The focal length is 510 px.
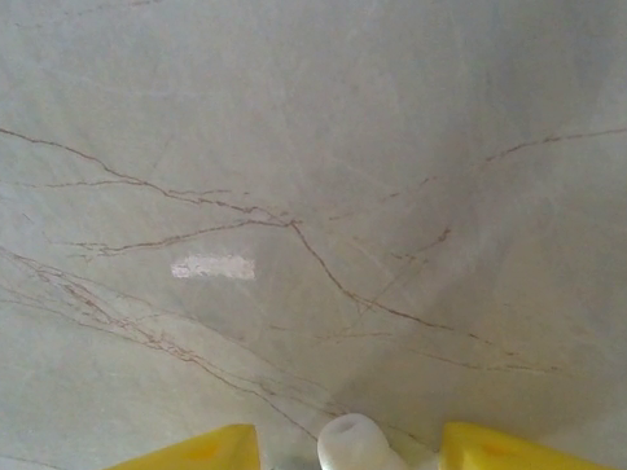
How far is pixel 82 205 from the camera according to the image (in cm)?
9.1

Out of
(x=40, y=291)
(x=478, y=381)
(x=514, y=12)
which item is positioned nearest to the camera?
(x=514, y=12)

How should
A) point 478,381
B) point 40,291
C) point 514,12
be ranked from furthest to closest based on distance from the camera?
1. point 40,291
2. point 478,381
3. point 514,12

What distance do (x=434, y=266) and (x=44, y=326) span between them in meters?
0.081

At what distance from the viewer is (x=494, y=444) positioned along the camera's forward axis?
0.252 feet

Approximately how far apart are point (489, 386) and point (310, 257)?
36 mm

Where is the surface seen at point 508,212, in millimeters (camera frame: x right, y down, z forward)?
(27, -3, 70)

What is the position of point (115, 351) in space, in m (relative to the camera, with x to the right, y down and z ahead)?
(-0.040, 0.024, 0.103)

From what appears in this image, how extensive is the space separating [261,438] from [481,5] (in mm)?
85

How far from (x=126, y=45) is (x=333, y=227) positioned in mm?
41

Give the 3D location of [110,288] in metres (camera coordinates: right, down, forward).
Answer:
(-0.038, 0.010, 0.097)

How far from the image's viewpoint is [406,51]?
66 mm

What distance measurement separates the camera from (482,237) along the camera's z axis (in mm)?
72

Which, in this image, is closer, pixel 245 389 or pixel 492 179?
pixel 492 179

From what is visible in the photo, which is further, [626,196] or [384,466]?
[384,466]

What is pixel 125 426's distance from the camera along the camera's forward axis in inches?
4.39

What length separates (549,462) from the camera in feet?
0.228

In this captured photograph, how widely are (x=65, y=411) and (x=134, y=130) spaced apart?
0.232 ft

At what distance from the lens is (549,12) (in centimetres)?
6.0

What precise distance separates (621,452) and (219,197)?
0.254 ft

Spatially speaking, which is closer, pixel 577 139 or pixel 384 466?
pixel 577 139

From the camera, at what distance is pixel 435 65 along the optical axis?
0.066 m

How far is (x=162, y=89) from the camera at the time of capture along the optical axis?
0.258ft
